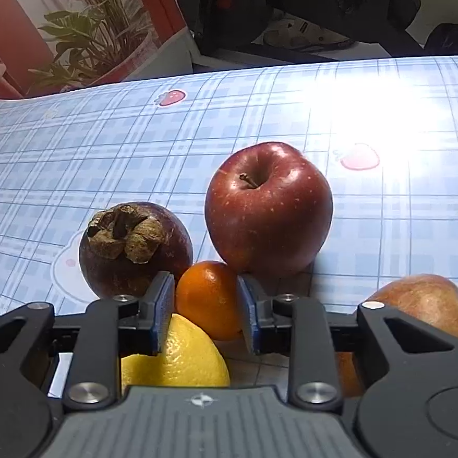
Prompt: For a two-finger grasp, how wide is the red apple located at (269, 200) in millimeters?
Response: 60 mm

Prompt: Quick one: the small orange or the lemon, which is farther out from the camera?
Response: The small orange

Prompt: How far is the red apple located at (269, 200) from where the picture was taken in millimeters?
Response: 167 mm

